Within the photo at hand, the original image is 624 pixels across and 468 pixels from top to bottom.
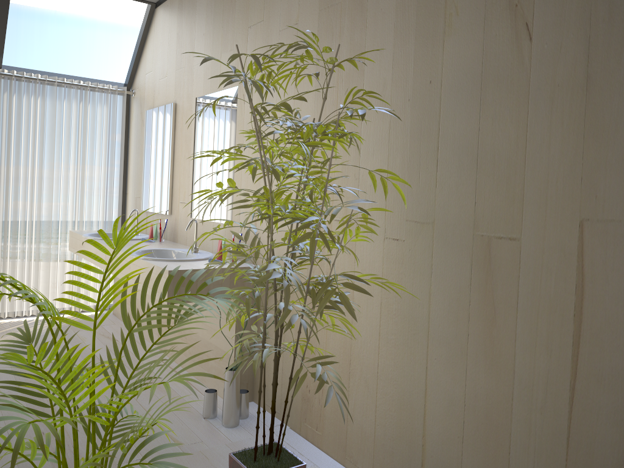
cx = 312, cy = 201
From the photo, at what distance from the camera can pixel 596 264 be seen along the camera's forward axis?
1.52 meters

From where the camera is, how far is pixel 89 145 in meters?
4.89

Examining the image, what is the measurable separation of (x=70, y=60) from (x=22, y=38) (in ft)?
3.85

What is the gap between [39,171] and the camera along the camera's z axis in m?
4.66

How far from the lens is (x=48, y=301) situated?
1.43m

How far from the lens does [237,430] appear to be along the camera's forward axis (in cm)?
270

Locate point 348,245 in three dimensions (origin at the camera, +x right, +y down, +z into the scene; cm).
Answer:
(16, 20, 242)

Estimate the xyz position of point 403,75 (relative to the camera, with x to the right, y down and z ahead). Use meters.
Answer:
(0.37, -0.51, 2.17)

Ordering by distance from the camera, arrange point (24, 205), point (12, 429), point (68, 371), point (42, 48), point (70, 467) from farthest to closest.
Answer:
point (42, 48) > point (24, 205) > point (70, 467) > point (68, 371) > point (12, 429)

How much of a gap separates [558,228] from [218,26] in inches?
107

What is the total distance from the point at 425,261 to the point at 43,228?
12.6 feet

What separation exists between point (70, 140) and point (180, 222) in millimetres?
1508

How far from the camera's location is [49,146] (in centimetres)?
469

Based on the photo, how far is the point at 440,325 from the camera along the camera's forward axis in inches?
77.6

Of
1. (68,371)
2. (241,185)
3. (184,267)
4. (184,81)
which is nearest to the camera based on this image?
(68,371)

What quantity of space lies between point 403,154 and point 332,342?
95cm

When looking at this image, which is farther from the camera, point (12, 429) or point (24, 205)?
point (24, 205)

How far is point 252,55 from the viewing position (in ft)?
5.39

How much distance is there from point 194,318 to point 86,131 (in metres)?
3.72

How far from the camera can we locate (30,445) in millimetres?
1563

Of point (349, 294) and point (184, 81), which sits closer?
point (349, 294)

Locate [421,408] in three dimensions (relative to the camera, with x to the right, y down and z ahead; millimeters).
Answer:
(415, 780, 2033)

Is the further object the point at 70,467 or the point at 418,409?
the point at 70,467
